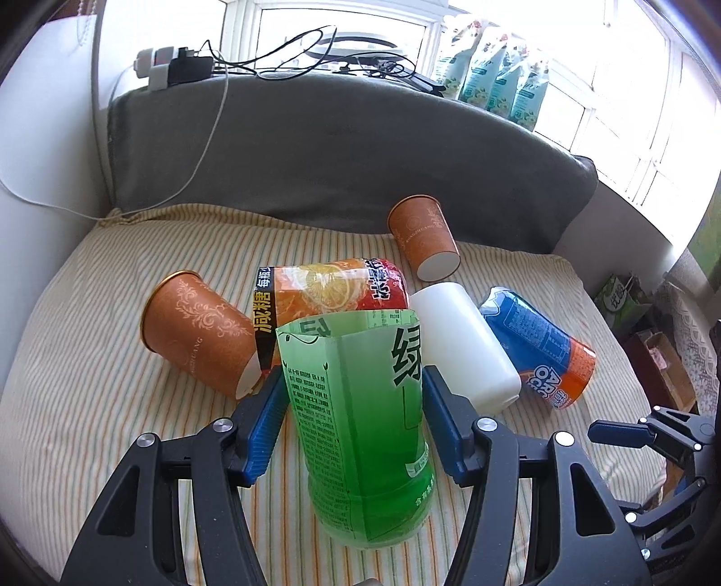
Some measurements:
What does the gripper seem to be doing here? Picking up a green bottle
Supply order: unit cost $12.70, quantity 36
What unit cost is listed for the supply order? $12.70
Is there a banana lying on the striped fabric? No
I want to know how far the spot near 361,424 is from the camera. 0.089 m
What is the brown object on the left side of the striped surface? A paper cup
